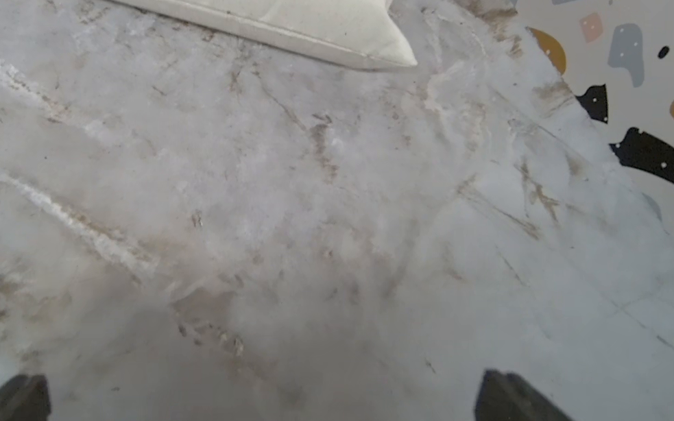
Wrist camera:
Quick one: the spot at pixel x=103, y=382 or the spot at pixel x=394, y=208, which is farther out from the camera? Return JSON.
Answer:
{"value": "spot at pixel x=394, y=208"}
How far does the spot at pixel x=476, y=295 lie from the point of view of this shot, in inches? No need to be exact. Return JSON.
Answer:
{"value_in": 8}
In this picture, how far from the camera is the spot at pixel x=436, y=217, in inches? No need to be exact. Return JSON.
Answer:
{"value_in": 8}
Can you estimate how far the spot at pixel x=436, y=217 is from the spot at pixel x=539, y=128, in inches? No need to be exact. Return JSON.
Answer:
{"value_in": 4}
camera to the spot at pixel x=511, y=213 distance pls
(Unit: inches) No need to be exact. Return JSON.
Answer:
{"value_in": 9}
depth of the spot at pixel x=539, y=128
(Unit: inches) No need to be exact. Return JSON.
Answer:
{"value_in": 10}
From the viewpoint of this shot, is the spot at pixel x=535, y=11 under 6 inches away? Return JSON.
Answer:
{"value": false}
